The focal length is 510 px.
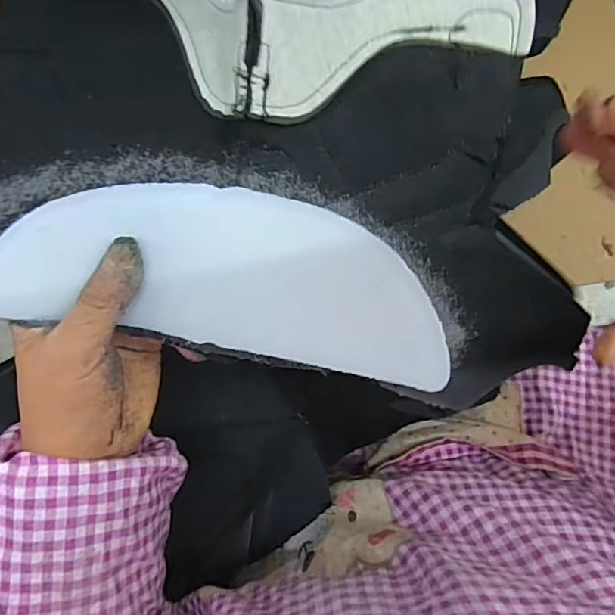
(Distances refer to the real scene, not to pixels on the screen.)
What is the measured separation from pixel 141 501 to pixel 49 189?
0.16 meters

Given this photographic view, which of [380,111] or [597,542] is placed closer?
[380,111]

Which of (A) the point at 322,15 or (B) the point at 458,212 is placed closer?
(A) the point at 322,15

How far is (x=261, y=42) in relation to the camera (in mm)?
224

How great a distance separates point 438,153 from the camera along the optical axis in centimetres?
25.0

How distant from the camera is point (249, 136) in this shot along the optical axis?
0.769ft

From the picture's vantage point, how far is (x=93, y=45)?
22.7 cm

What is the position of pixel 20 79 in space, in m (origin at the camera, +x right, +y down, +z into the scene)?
(-0.133, -0.107, 0.223)

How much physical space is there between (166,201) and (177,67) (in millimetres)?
65

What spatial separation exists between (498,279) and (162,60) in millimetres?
202

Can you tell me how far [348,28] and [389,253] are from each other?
110 millimetres

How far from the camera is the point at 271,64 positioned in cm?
22.7

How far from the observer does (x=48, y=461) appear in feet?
0.78

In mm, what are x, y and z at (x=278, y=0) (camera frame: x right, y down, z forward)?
(-13, -141, 219)

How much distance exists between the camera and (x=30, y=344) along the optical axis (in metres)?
0.23

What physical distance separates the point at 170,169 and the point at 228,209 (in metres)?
0.04

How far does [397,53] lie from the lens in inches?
9.02

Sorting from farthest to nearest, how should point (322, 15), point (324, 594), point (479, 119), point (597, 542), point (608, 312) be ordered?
1. point (608, 312)
2. point (597, 542)
3. point (324, 594)
4. point (479, 119)
5. point (322, 15)

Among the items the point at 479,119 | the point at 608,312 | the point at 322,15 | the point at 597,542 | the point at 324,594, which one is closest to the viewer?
the point at 322,15

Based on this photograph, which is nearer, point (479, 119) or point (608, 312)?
point (479, 119)

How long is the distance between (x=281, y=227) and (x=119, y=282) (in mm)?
79

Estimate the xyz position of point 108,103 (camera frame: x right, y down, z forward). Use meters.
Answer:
(-0.094, -0.098, 0.229)

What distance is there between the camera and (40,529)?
236 millimetres
